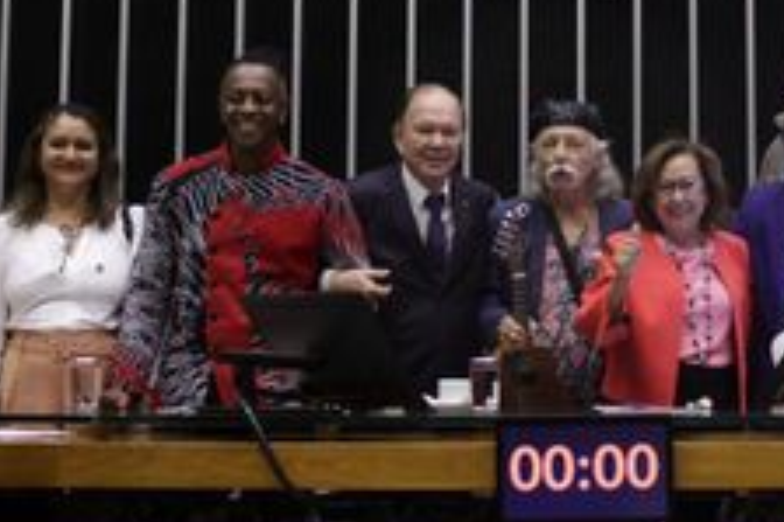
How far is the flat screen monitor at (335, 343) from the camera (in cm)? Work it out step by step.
Edges: (228, 359), (412, 372)
Real size ≈ 31.4 cm
Size in pixels = sqrt((412 - 228)^2 + (372 - 359)^2) = 184 px
Focal length ≈ 2030 px
Distance = focal length * real size / size in pixels = 2030 * 31.4 / 184 = 346.4 cm
